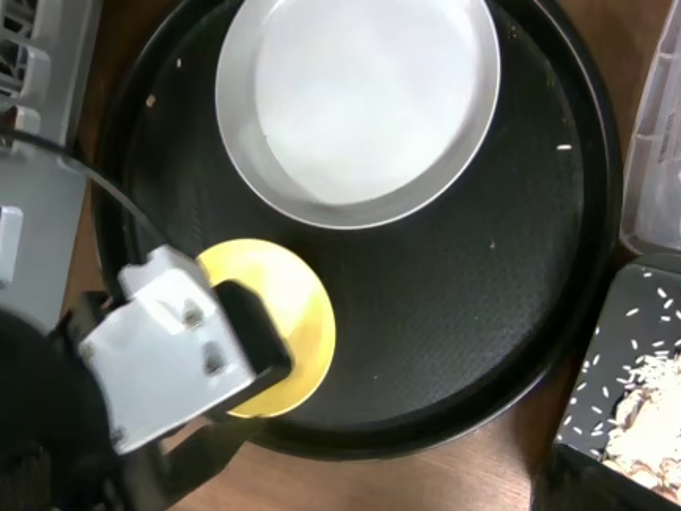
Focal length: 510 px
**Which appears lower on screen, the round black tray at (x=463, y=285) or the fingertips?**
the fingertips

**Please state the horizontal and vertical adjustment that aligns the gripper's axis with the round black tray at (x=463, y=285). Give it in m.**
0.116 m to the right; 0.075 m down

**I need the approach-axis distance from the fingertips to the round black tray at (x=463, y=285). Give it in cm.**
24.3 cm

